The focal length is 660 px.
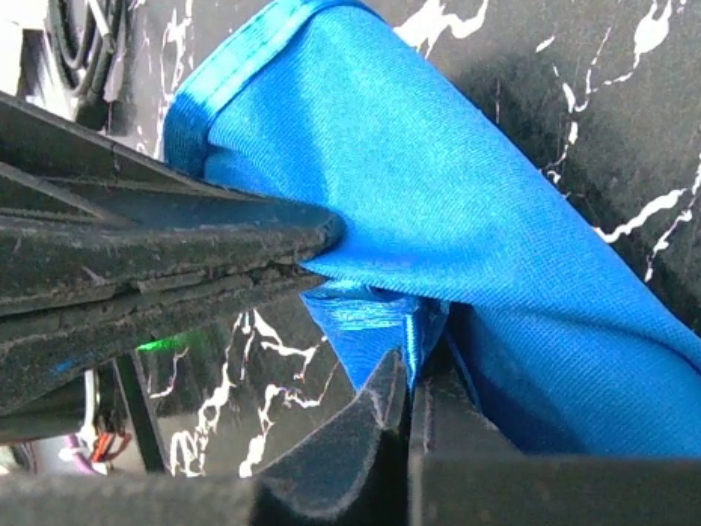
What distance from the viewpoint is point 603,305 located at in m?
0.10

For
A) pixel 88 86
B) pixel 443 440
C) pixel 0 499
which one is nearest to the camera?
pixel 0 499

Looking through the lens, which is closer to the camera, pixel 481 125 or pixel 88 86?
pixel 481 125

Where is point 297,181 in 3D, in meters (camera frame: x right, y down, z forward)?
(-0.010, -0.016, 0.133)

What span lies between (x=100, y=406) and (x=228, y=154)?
0.29 m

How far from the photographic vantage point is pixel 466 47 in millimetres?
145

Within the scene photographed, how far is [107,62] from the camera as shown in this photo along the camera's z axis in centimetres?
36.8

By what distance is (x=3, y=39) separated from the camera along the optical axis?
537 millimetres

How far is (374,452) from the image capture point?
8.5cm

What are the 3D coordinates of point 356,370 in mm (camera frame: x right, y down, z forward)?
(2, 26, 159)

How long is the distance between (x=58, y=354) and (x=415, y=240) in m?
0.06

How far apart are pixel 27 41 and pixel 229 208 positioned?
0.51m

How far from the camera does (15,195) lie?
4.58 inches

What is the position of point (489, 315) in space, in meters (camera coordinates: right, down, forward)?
(0.025, 0.009, 0.113)

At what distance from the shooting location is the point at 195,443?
29.5 centimetres

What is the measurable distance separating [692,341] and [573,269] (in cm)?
2.1

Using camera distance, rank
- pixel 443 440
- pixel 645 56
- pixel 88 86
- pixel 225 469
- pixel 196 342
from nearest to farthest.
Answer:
pixel 443 440, pixel 645 56, pixel 225 469, pixel 196 342, pixel 88 86

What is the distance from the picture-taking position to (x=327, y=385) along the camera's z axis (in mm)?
201

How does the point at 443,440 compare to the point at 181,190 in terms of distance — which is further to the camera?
the point at 181,190

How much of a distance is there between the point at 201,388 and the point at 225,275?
0.18 meters

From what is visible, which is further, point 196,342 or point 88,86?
point 88,86

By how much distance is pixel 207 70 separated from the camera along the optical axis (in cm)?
13.8

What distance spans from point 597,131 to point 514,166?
0.02 metres
